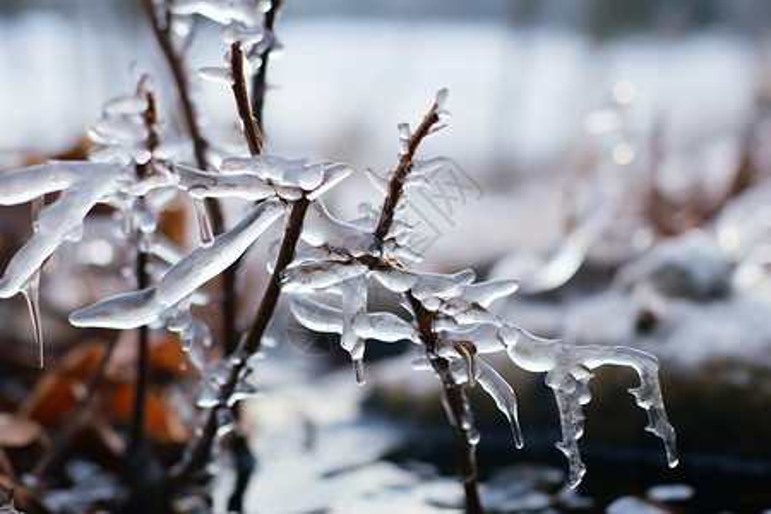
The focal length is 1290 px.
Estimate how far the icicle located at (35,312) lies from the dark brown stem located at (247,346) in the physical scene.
64 millimetres
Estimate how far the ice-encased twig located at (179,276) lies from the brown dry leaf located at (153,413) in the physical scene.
227 millimetres
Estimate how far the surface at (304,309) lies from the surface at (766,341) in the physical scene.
284 millimetres
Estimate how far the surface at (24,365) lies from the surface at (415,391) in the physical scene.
198 millimetres
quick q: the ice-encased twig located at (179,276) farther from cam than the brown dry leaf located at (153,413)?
No
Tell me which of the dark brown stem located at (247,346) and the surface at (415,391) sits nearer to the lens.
The dark brown stem located at (247,346)
